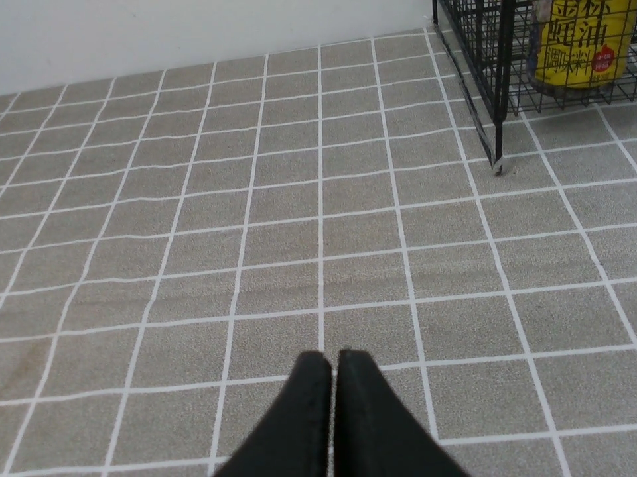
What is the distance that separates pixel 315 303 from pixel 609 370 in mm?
148

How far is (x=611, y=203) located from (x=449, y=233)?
0.316 feet

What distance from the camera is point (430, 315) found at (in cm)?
31.4

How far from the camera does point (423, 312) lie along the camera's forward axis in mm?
316

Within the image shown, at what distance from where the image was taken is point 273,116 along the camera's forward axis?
488 millimetres

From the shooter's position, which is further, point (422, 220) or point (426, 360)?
point (422, 220)

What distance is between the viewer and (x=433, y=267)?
1.111ft

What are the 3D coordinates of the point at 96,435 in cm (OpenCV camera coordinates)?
(-10.6, 9.5, 28.8)

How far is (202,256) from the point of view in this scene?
0.373m

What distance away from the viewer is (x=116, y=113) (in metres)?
0.528

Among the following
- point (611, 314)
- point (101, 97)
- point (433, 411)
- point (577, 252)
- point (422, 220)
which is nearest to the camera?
point (433, 411)

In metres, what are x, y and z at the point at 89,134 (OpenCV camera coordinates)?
(-0.192, -0.087, 0.509)

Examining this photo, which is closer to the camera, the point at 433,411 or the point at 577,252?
the point at 433,411

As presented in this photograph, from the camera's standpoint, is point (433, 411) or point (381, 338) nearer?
point (433, 411)

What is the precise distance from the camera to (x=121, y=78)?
1.894 feet

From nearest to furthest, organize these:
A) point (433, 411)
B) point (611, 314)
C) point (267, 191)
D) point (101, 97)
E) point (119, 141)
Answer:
point (433, 411) → point (611, 314) → point (267, 191) → point (119, 141) → point (101, 97)

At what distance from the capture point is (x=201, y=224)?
1.303 feet

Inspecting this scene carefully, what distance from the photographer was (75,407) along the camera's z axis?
302mm

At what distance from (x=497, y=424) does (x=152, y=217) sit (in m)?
0.261

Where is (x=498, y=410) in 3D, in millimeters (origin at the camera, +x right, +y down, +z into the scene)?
(81, 77, 269)

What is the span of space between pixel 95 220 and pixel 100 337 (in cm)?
11.2

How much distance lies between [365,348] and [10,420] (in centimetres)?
18.2

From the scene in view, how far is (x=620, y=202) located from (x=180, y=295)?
26.5cm
